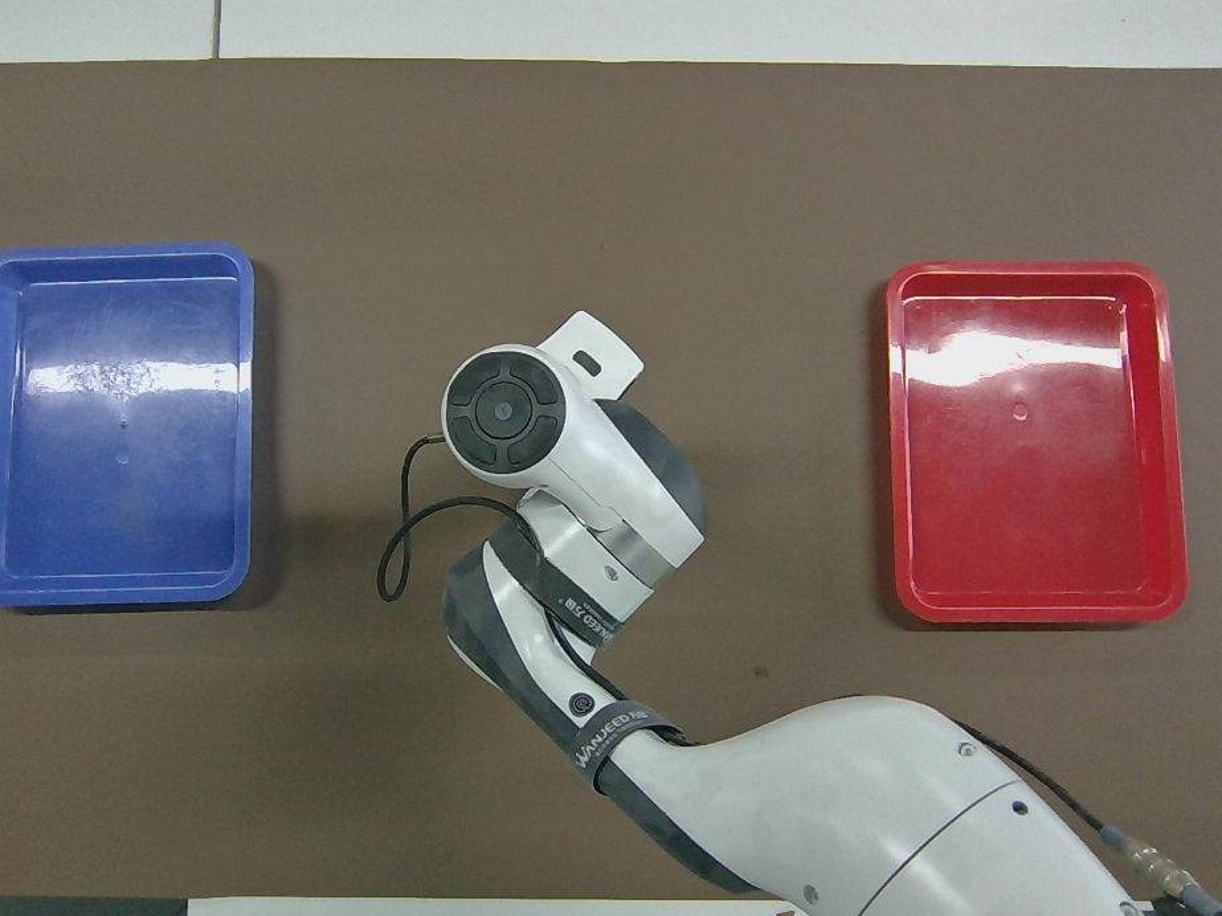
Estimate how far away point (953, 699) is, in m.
0.832
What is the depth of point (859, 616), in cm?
84.2
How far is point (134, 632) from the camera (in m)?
0.839
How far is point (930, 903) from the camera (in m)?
0.357
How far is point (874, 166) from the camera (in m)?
0.890
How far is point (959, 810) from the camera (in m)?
0.370
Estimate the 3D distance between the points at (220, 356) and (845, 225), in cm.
61.6
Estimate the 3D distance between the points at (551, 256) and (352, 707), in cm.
46.4
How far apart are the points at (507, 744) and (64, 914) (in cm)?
123.5
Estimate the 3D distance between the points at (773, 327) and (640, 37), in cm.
32.5
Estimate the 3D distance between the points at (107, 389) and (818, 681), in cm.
72.3
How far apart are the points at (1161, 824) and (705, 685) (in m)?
0.427
